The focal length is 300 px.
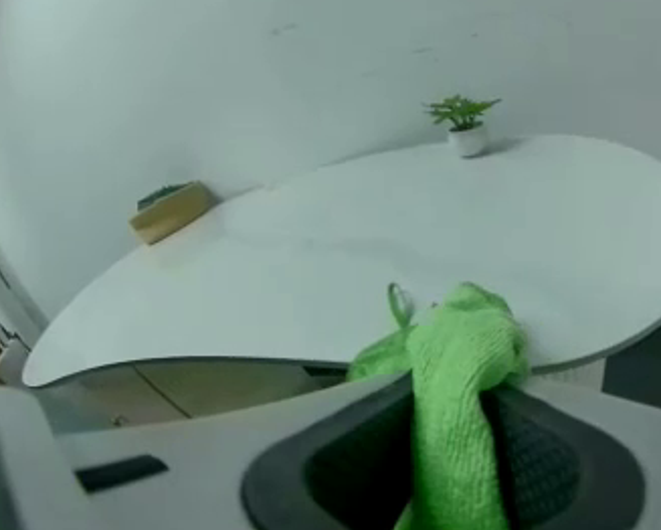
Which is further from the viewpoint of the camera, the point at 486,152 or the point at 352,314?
the point at 486,152

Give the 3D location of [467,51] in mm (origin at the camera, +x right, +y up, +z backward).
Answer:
(235, 410, -451)

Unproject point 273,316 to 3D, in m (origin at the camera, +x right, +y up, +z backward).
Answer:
(-0.050, -0.045, -0.280)

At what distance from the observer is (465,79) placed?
1.589 feet

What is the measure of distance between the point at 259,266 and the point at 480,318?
321mm

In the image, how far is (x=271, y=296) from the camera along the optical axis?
311mm

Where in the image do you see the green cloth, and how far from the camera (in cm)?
[453,439], 7.9 cm

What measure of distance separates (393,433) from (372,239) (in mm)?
242

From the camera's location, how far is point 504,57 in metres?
0.428

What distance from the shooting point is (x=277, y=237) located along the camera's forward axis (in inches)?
17.33

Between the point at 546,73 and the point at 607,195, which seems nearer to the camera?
the point at 607,195

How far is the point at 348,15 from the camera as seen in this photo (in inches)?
19.61

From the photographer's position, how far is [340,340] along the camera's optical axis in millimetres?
215

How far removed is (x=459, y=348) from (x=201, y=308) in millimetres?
333

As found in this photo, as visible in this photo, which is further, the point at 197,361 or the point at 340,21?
the point at 340,21

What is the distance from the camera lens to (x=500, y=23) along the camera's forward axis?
39.4 cm

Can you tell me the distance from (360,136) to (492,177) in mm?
399

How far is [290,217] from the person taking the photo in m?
0.495
